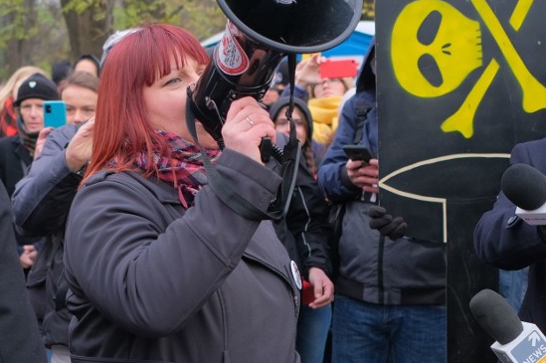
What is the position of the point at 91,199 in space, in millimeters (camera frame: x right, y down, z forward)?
(-397, 39, 2060)

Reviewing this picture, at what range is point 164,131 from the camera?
220 cm

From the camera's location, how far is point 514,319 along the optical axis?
2070mm

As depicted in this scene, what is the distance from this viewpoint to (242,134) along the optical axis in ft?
6.37

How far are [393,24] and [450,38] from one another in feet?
0.66

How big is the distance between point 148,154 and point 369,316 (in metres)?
1.97

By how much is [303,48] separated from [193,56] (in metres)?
0.44

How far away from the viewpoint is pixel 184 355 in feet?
6.55

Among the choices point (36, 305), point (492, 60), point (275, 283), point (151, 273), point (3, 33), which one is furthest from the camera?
point (3, 33)

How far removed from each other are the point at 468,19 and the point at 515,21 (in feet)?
0.51

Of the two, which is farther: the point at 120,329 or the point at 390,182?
the point at 390,182

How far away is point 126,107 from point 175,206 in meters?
0.27

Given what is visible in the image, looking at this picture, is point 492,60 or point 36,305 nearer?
point 492,60

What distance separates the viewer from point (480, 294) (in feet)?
6.99

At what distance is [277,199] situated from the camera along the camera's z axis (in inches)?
77.3

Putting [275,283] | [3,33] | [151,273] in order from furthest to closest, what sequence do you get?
[3,33], [275,283], [151,273]

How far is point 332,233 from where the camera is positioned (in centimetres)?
412

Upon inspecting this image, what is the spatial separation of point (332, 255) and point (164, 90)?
78.1 inches

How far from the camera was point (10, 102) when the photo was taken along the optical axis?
5.99m

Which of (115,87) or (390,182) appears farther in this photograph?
(390,182)

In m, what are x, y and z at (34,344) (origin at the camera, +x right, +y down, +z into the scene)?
(-0.44, 0.30, 1.76)

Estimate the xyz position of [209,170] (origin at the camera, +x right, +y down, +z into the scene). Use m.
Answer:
(-0.13, -0.02, 1.93)

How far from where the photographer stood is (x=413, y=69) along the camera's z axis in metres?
3.15
